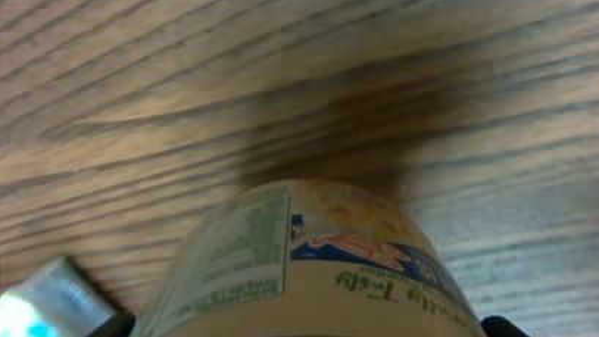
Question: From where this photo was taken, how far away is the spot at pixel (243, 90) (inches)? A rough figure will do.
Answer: 6

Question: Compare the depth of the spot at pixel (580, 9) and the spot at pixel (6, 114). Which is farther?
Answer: spot at pixel (6, 114)

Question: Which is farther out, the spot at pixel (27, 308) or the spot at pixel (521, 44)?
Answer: spot at pixel (27, 308)

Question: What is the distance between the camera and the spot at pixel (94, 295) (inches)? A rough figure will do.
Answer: 7

